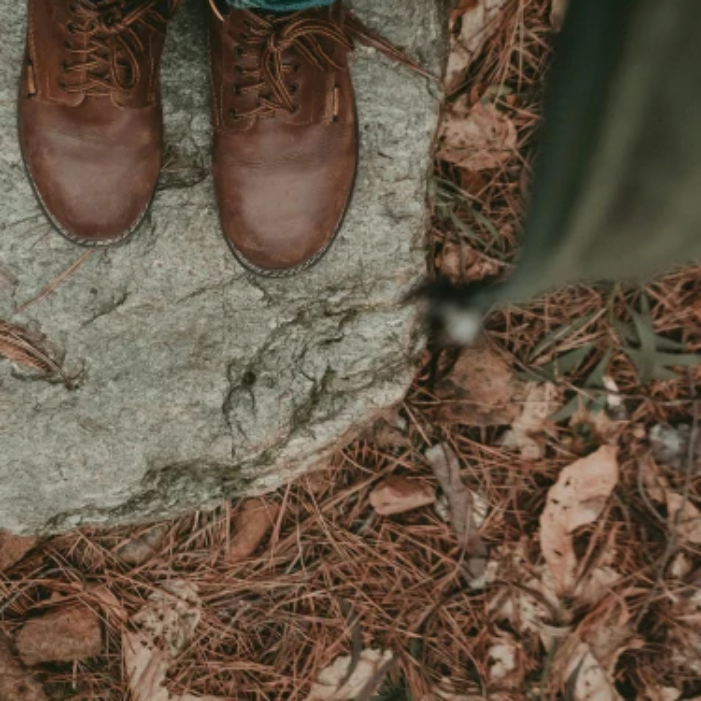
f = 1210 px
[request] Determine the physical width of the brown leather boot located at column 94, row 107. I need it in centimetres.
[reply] around 10.2 centimeters
